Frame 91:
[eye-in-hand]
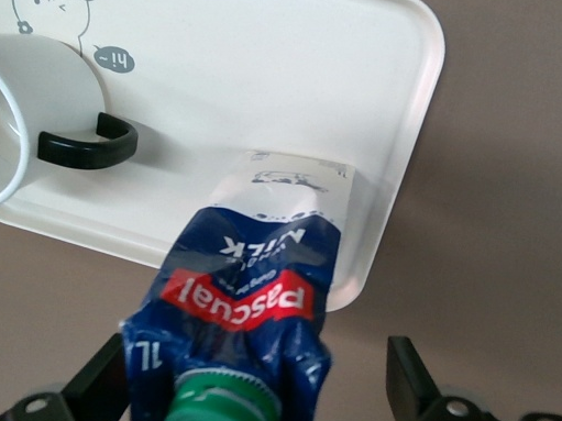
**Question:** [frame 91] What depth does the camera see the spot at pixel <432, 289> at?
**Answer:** 30.6 centimetres

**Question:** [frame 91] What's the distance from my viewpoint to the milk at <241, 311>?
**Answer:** 14.2 centimetres

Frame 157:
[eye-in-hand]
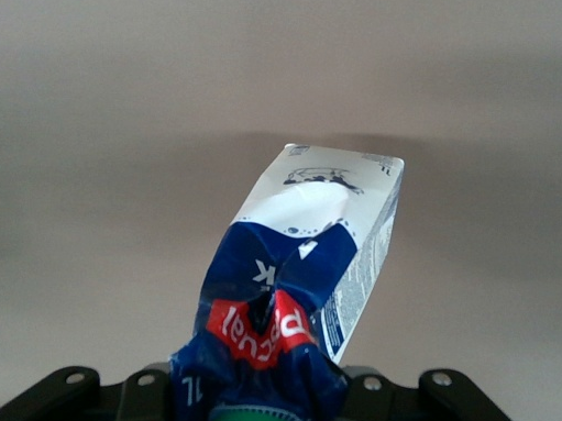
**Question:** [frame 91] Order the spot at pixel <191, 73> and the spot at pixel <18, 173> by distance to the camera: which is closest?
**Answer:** The spot at pixel <18, 173>

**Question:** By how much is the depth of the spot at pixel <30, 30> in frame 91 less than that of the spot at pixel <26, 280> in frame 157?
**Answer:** 18.8 centimetres

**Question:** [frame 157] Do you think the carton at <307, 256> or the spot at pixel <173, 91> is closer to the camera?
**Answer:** The carton at <307, 256>

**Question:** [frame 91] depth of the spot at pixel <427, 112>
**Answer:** 26.0 centimetres

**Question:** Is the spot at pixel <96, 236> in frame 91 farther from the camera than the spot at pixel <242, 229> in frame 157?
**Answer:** Yes

